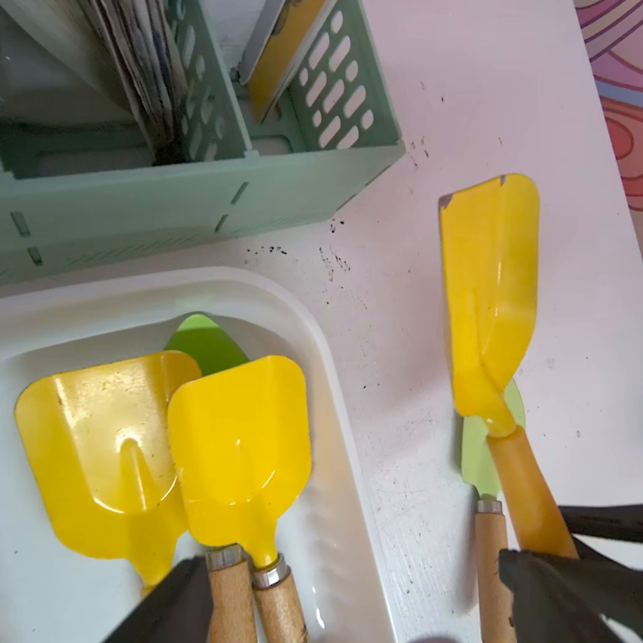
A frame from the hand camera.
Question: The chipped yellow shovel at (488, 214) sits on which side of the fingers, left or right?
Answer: right

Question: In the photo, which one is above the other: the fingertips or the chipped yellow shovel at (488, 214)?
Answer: the chipped yellow shovel at (488, 214)

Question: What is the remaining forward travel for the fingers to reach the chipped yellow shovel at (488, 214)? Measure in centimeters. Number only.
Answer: 11.1

